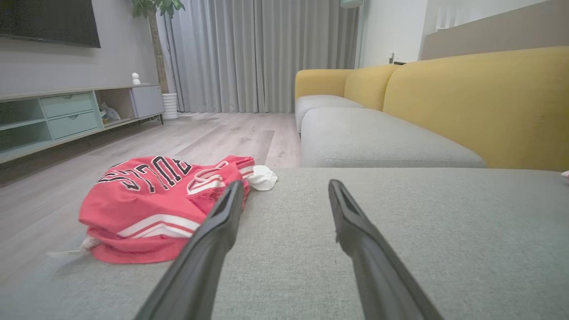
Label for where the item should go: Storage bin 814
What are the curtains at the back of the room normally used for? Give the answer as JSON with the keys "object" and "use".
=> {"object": "curtains", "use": "covering a window to block light and give privacy"}
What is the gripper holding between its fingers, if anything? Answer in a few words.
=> Nothing, it's empty.
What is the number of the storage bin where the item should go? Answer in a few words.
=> 814
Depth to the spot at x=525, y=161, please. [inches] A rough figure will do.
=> 24 inches
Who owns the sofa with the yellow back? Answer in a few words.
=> Can't tell from the photo.
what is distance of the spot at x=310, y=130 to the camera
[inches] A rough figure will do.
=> 42 inches
